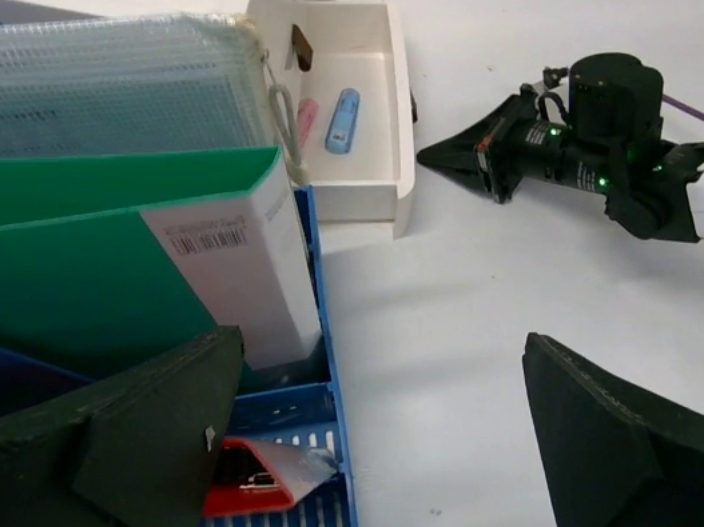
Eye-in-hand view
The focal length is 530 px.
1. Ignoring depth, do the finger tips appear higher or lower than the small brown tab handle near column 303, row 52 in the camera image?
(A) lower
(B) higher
A
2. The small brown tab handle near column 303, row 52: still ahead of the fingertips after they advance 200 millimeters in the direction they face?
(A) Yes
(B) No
A
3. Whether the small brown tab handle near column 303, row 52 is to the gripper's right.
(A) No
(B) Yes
A
